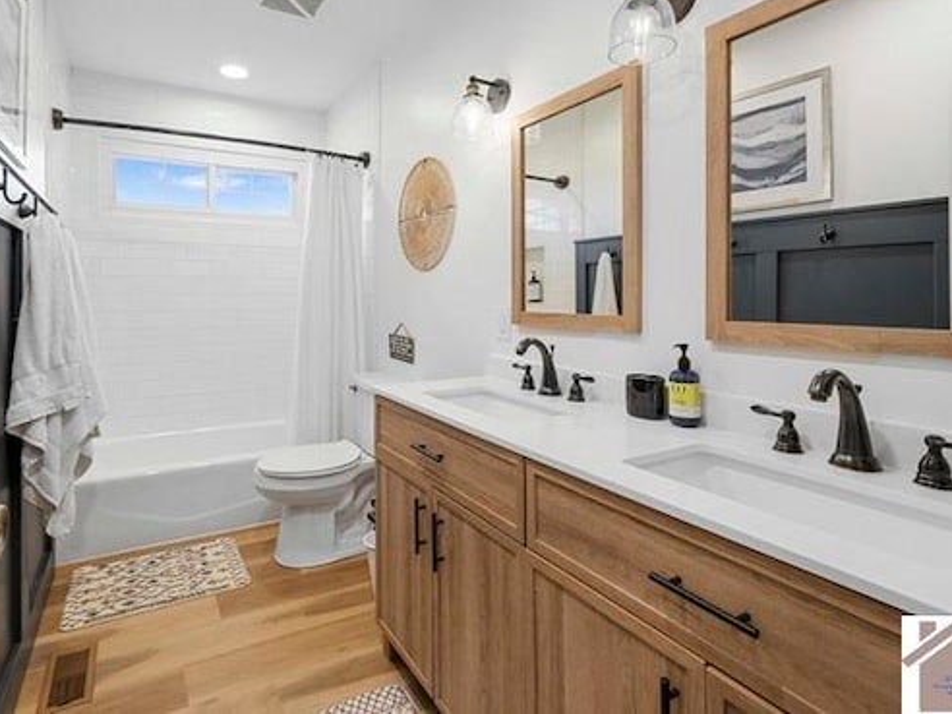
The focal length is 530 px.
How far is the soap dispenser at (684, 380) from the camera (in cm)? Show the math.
Edge pixels: (681, 343), (687, 428)
Real size ≈ 20.8 cm
Size in the image = √((687 - 681)² + (428 - 343)²) = 85 px
Distance = focal length · real size / size in the image = 530 · 20.8 / 85 = 129.7 cm
